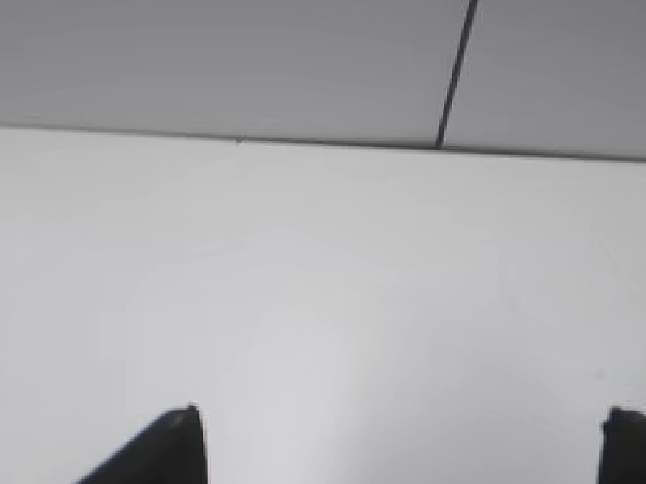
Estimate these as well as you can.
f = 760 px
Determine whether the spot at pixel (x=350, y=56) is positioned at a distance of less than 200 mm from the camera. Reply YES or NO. NO.
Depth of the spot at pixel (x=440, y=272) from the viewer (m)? Somewhere near 0.440 m.
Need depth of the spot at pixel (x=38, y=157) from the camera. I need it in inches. Approximately 18.7 in.
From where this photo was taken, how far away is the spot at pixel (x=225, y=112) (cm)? Estimated at 45.7 cm.
